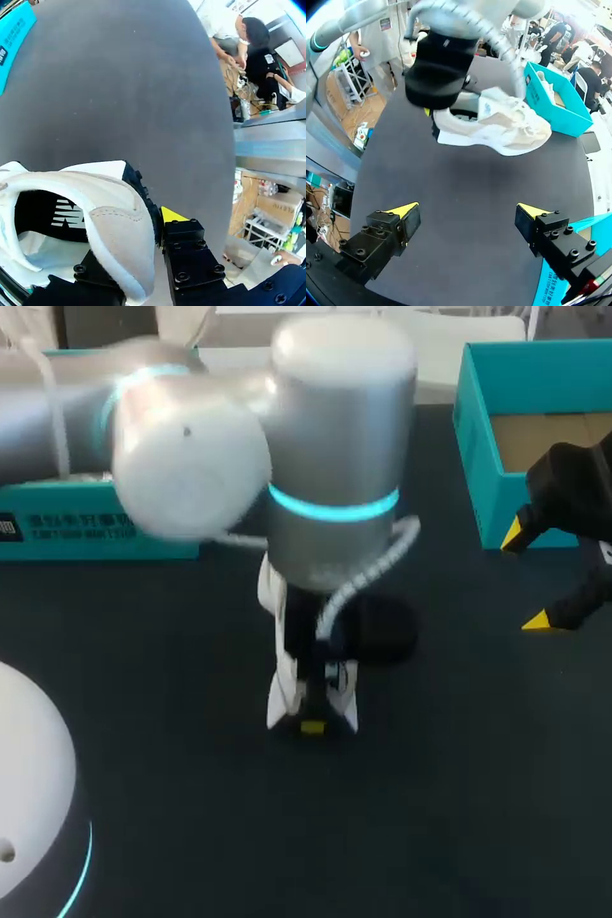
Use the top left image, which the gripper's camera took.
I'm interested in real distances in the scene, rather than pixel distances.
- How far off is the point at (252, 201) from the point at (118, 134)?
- They're about 197.5 centimeters apart.
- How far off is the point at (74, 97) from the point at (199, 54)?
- They're about 34.4 centimeters apart.
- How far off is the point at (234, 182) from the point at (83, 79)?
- They're about 45.8 centimeters apart.
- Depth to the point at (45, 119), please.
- Around 20.9 centimeters.
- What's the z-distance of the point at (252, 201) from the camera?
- It's about 140.9 centimeters away.
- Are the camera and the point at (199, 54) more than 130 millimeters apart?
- yes
